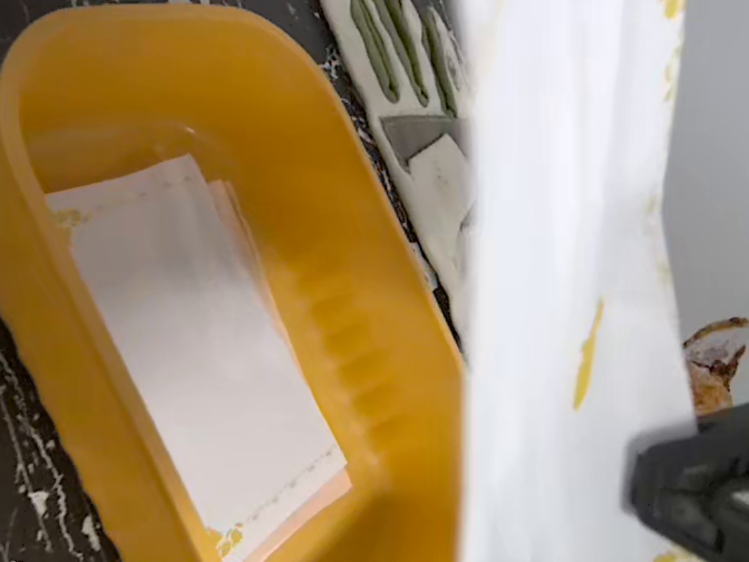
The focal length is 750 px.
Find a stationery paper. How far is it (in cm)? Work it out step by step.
Pixel: (168, 267)
Edge pixels: (128, 175), (293, 532)
Apparent span = √((293 − 128)² + (532 − 175)²) = 393 px
True span ≈ 14.4 cm
Distance from the camera = focal length × true span / apparent span = 750 × 14.4 / 393 = 27.5 cm
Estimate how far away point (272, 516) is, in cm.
28.8
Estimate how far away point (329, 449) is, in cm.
31.6
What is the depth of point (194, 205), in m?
0.30
